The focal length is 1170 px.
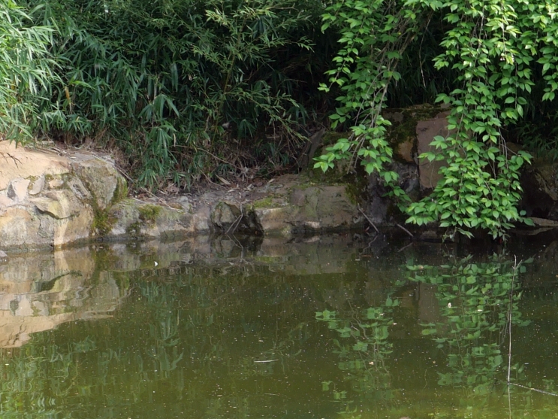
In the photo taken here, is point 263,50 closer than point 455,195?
No

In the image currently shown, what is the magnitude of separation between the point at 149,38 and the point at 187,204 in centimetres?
158

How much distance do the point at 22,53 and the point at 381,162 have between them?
10.3ft

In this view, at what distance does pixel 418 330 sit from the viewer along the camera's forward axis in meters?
6.55

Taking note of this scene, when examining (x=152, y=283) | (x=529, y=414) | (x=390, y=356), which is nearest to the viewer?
(x=529, y=414)

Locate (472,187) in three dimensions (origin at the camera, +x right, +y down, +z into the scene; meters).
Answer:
(1.56, -0.17, 9.33)

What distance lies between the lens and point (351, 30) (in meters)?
9.93

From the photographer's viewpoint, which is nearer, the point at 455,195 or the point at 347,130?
the point at 455,195

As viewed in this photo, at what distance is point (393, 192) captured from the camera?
10175mm

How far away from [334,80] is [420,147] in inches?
46.1

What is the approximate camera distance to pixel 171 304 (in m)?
7.51

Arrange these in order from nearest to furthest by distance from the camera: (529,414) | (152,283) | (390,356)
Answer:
(529,414) → (390,356) → (152,283)

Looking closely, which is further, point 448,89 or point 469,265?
point 448,89

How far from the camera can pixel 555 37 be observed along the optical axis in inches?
363

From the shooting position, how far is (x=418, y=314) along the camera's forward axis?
276 inches

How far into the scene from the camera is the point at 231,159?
38.1 ft

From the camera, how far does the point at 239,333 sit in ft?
21.7

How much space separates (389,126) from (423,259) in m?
1.55

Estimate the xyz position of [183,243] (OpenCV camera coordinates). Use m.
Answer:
(-0.83, 0.30, 10.32)

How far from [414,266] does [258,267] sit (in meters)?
1.19

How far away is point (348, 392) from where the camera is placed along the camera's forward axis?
5298mm

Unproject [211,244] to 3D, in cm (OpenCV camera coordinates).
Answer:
(-58, 31, 1021)

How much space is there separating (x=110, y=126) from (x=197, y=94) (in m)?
0.96
